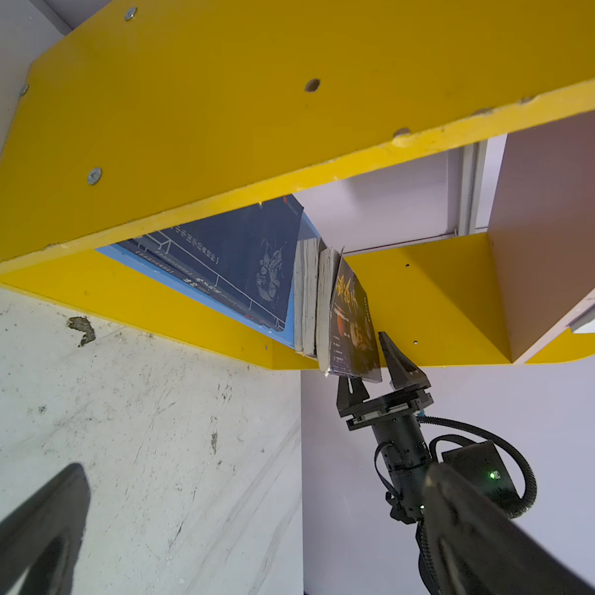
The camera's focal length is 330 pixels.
I need to center on the dark-blue face book near [352, 319]. Shift left or right? Return JSON.
Answer:
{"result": "right"}
How far ahead of the fingertips is the dark-blue face book near [352, 319], measured along the gripper's pointing direction (m)? Return JSON.
Answer:
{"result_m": 0.322}
What forward distance along the gripper's pointing direction separates the fingertips from the navy book near [235, 258] (m)? Return JSON.
Answer:
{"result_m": 0.179}
Operator check: the navy book near [235, 258] left or right of TCP? Return JSON.
Answer:
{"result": "left"}
